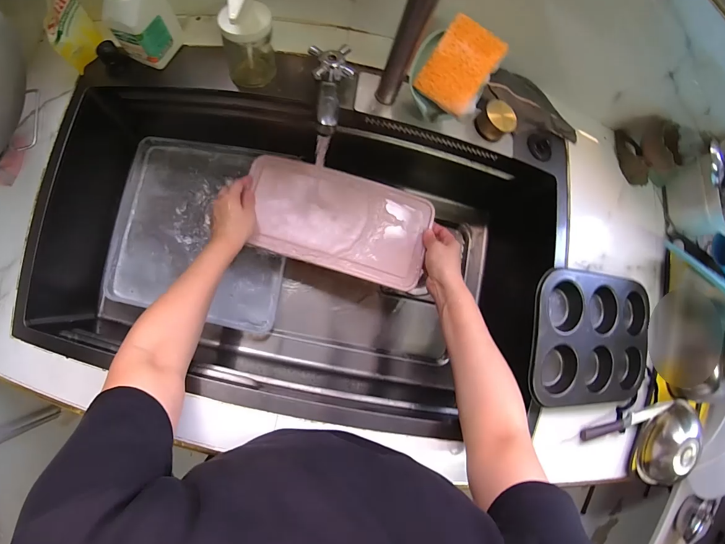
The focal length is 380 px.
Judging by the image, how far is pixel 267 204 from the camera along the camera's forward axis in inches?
22.40

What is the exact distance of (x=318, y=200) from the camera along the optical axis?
58.0 cm

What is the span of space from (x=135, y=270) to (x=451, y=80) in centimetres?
57.3

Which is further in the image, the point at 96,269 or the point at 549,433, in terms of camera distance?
the point at 96,269

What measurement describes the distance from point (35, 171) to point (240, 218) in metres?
0.322

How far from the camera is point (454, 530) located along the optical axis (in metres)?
0.206

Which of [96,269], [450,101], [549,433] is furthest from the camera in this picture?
[96,269]

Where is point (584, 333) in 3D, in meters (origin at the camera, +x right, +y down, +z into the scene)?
(0.319, 0.077, 0.466)

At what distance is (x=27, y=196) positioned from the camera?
1.221 feet

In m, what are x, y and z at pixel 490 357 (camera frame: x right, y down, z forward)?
(0.160, 0.099, 0.437)

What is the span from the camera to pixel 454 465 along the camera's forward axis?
0.413 m

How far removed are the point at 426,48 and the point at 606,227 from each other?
0.396m

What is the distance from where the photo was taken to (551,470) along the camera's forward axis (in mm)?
489

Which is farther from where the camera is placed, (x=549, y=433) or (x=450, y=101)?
(x=549, y=433)

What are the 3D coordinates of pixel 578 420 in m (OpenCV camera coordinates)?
(0.351, 0.216, 0.493)

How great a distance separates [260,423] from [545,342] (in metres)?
0.371

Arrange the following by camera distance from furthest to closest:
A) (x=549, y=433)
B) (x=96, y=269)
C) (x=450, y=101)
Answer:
1. (x=96, y=269)
2. (x=549, y=433)
3. (x=450, y=101)

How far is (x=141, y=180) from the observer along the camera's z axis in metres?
0.593

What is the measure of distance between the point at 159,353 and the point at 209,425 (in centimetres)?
11.8

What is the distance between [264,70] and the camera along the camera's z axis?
445mm

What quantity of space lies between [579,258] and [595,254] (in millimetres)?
46

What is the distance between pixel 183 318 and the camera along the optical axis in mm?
361
